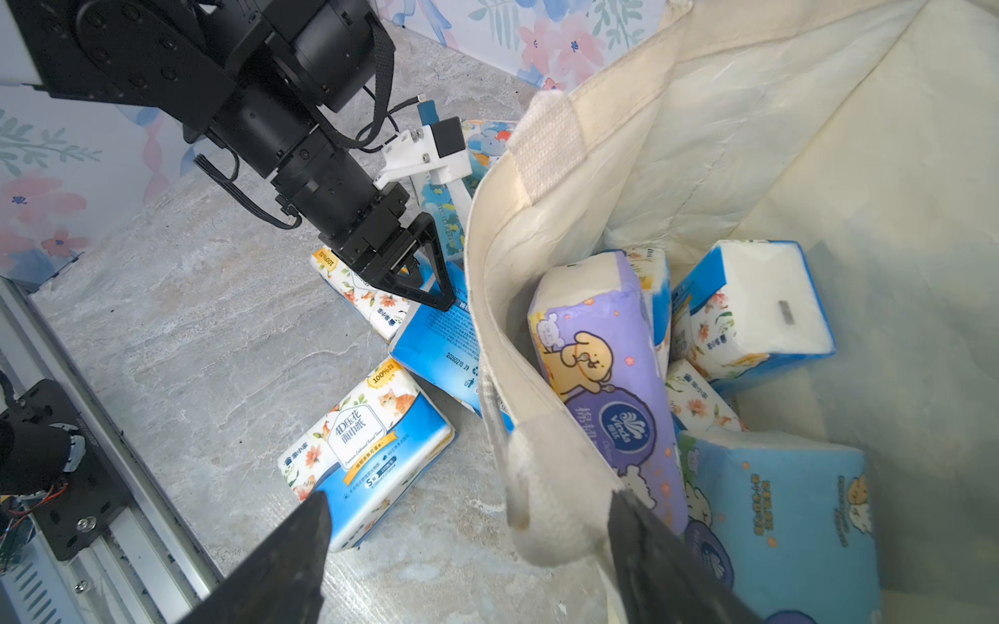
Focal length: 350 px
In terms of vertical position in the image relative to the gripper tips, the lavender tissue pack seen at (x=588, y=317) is further up.
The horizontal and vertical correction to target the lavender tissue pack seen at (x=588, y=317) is 5 cm right and 1 cm up.
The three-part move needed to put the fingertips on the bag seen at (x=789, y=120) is 20 cm right, 9 cm up and 19 cm forward.
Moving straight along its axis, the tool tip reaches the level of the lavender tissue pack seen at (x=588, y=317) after 9 cm.
